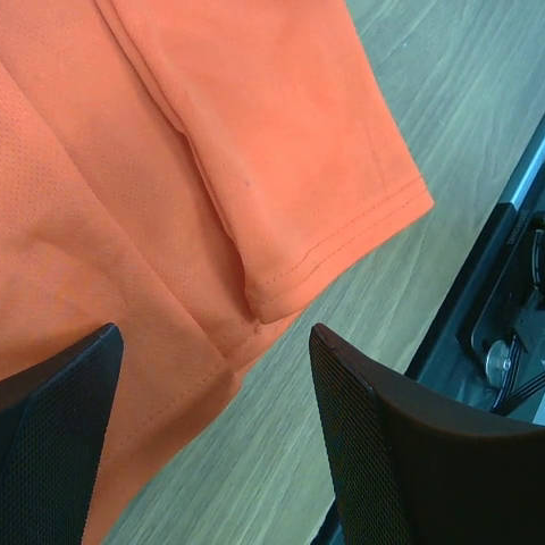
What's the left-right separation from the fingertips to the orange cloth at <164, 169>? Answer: left 18 mm
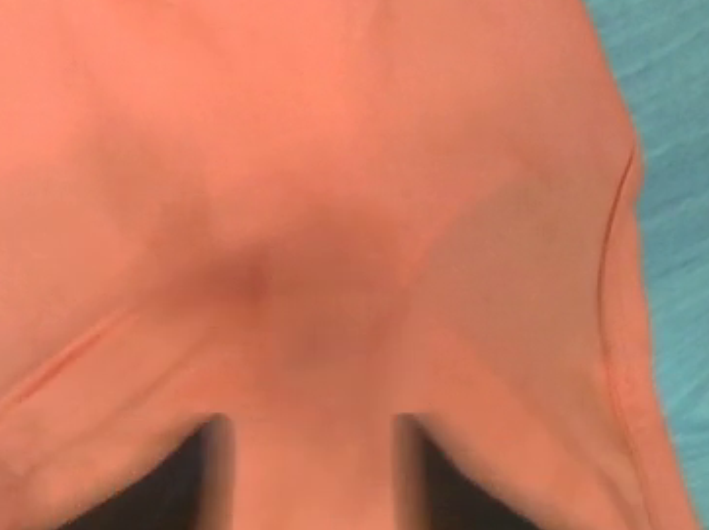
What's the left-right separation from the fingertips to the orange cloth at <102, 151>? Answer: left 56 mm
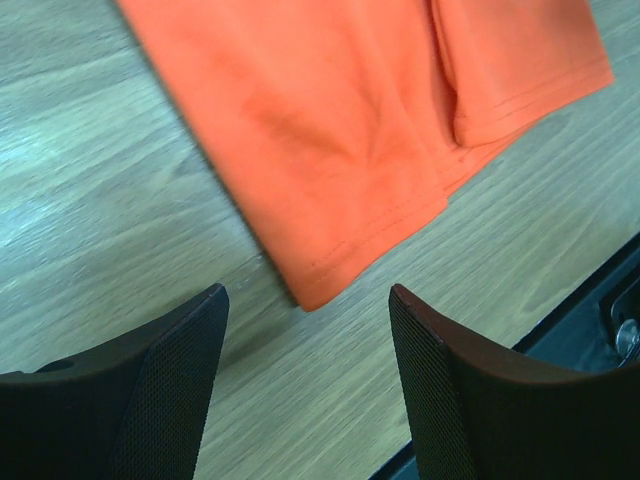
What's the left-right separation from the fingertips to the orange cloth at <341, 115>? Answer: right 15 mm
